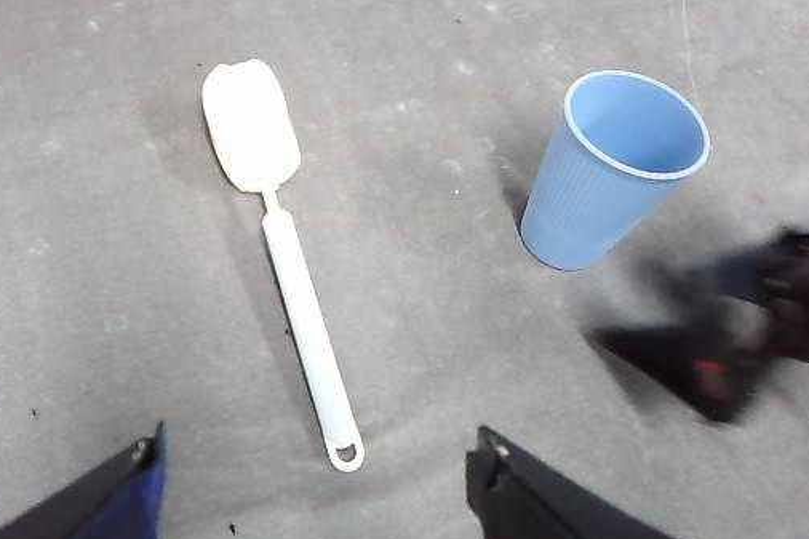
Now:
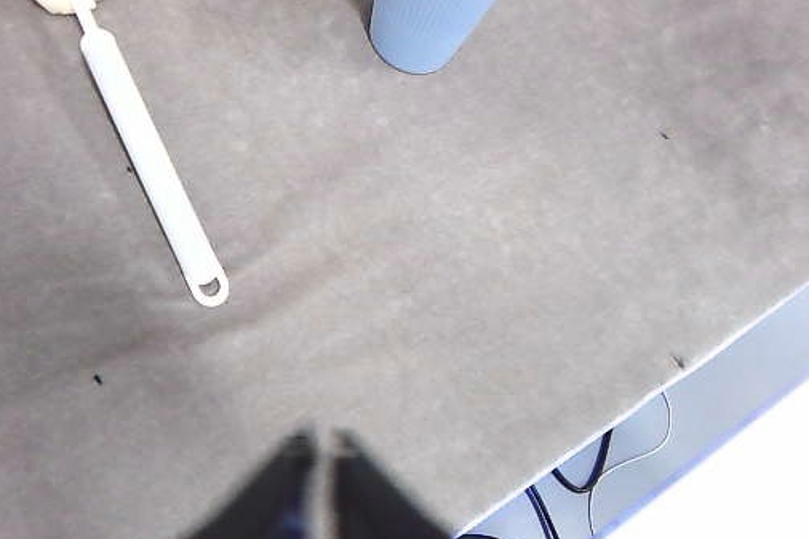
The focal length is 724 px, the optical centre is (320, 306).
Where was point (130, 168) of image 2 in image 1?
[288, 331]
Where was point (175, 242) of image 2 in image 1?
[319, 405]
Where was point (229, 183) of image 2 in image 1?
[375, 354]
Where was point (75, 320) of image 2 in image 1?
[220, 468]
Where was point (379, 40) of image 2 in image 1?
[530, 239]
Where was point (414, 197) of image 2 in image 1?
[554, 389]
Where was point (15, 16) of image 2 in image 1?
[209, 191]
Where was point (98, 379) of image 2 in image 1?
[232, 529]
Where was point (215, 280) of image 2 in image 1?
[351, 446]
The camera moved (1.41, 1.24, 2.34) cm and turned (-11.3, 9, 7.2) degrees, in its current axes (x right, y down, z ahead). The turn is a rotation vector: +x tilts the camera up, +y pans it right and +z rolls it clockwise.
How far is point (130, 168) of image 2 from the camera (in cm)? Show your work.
Same point in image 1: (288, 331)
Lens distortion: small
Without the rotation = (288, 331) rotated by (11.3, -9, -7.2) degrees = (165, 198)
Disparity in x = 165 - 130 = 35 px
Pixels from centre = 165 - 320 = -155 px
Depth = (focal length * move right - pixels from centre * move ahead) / disparity = (724 * 1.41 - (-155) * 2.34) / 35 = (1020.84 - (-362.7)) / 35 = 1383.54 / 35 = 39.5 cm
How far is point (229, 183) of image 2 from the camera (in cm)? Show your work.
Same point in image 1: (375, 354)
Lens distortion: small
Without the rotation = (375, 354) rotated by (11.3, -9, -7.2) degrees = (258, 211)
Disparity in x = 258 - 229 = 29 px
Pixels from centre = 258 - 320 = -62 px
Depth = (focal length * move right - pixels from centre * move ahead) / disparity = (724 * 1.41 - (-62) * 2.34) / 29 = (1020.84 - (-145.08)) / 29 = 1165.92 / 29 = 40.2 cm
